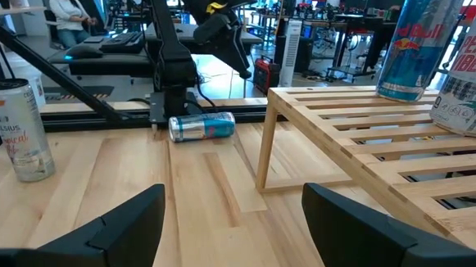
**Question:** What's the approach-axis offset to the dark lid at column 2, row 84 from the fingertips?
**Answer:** It's 28.3 cm.

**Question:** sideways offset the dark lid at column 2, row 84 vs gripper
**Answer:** Around 31.0 cm left.

